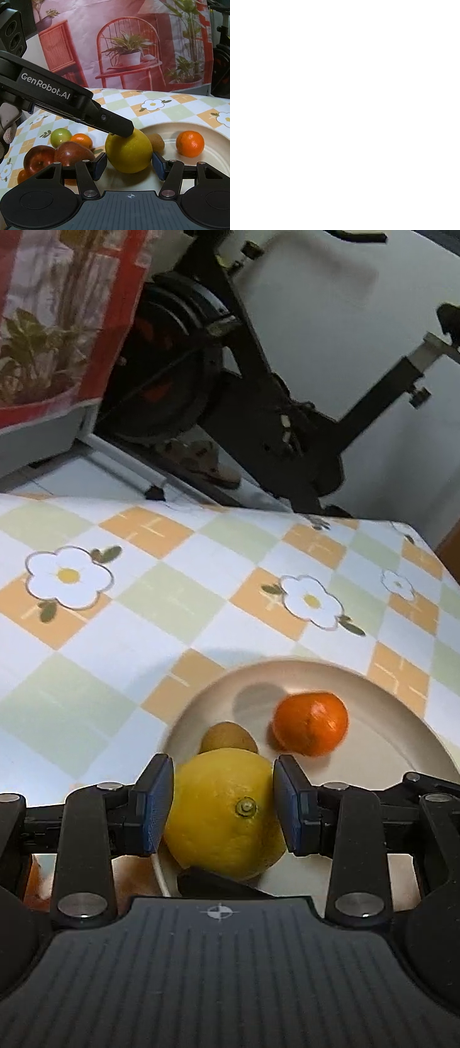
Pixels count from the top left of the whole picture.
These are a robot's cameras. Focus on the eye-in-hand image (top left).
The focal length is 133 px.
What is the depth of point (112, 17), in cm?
59.7
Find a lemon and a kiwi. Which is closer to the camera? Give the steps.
Lemon: pixel (129, 153), depth ≈ 12.3 cm
Kiwi: pixel (156, 142), depth ≈ 17.6 cm
Comparison: 12.3 < 17.6
Answer: lemon
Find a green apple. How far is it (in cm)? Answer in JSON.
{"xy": [60, 137], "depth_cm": 21.3}
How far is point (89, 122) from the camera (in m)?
0.099
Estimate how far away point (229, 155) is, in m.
0.135
